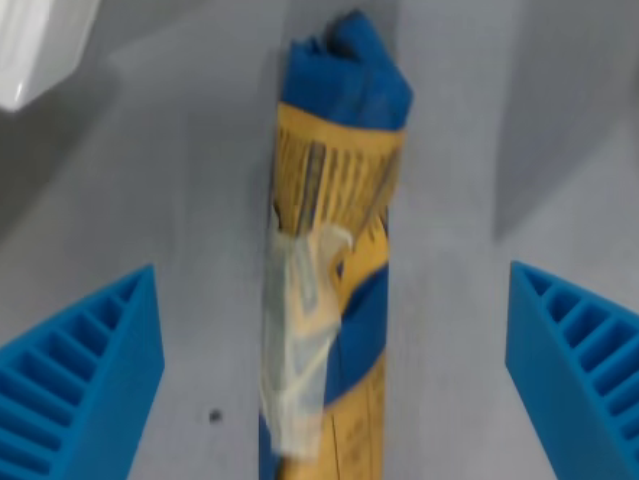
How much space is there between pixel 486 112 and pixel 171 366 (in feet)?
0.347

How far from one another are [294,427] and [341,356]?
20 mm

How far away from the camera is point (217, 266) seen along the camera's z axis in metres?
0.224

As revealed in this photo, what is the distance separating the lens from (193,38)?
202 mm

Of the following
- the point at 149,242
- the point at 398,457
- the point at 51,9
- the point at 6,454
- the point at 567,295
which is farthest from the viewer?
the point at 398,457

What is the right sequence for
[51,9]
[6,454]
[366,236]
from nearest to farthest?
[6,454] < [51,9] < [366,236]

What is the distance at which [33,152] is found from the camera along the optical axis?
0.696 feet

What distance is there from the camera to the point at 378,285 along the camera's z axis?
210mm

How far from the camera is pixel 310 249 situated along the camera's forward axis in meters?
0.183

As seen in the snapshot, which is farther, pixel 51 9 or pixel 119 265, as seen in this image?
pixel 119 265

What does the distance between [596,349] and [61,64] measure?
12.0 centimetres

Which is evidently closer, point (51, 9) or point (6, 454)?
point (6, 454)

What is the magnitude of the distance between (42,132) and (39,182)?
0.042 feet

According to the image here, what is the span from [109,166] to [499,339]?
11.0 cm

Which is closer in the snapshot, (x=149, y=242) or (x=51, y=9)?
(x=51, y=9)

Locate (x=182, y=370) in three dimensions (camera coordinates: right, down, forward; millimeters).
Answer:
(-37, 36, 236)

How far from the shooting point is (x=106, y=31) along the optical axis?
20.1 cm

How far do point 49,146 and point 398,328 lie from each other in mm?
99

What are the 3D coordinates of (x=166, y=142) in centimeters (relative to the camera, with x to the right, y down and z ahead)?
(-3.6, -2.3, 21.1)

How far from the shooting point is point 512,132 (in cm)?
21.1

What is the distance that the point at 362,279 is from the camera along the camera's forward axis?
202 mm

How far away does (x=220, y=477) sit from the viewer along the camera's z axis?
25.0 cm

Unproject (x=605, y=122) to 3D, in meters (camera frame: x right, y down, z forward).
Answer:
(0.068, -0.028, 0.210)
